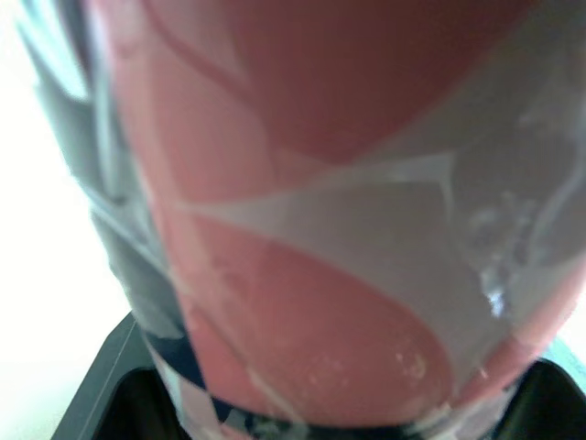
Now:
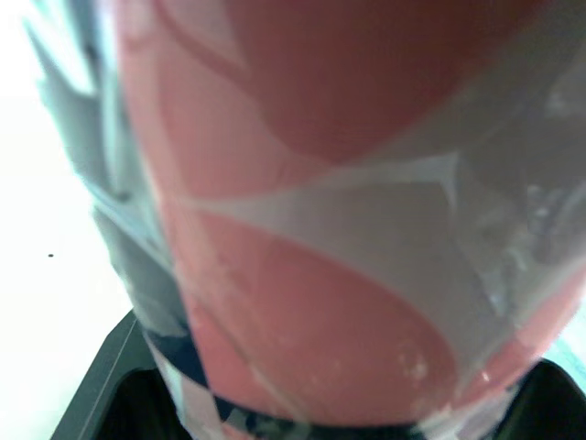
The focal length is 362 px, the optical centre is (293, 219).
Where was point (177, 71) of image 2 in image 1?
moved
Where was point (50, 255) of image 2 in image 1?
hidden
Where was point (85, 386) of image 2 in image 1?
on the gripper
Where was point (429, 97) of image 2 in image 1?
on the gripper
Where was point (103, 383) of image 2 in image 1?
on the gripper
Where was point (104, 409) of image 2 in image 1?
on the gripper
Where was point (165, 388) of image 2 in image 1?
on the gripper
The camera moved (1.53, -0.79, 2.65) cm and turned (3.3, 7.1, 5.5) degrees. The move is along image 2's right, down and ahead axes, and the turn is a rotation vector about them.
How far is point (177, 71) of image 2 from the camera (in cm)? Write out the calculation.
Match in image 1: it moved, so can't triangulate
Estimated depth ≈ 4.3 cm
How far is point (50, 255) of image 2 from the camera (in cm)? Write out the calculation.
Match in image 1: hidden, so can't triangulate
Estimated depth ≈ 14.2 cm
